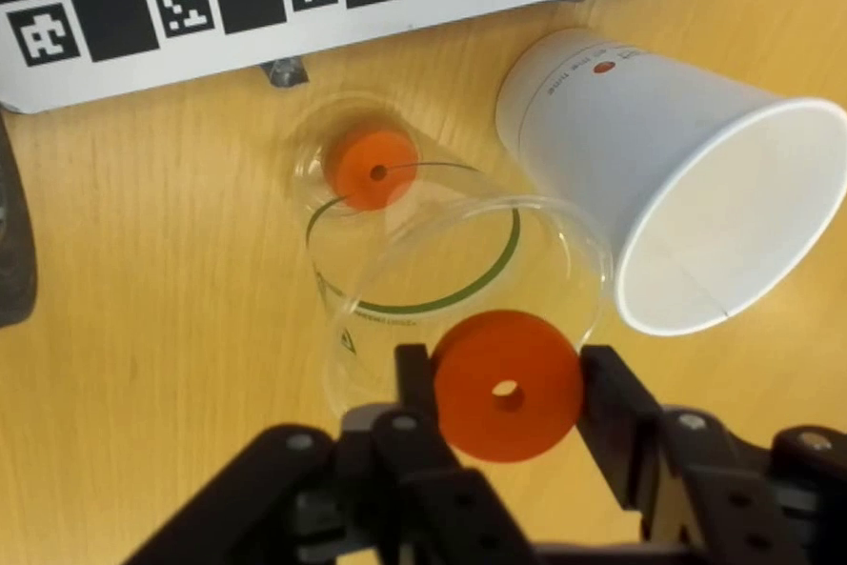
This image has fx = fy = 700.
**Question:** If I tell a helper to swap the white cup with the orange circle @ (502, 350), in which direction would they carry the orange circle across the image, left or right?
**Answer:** right

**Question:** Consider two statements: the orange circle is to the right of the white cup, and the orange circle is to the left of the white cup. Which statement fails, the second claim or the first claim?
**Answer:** the first claim

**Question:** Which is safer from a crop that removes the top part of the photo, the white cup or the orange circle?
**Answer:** the orange circle

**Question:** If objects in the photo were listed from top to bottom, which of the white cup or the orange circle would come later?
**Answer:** the orange circle

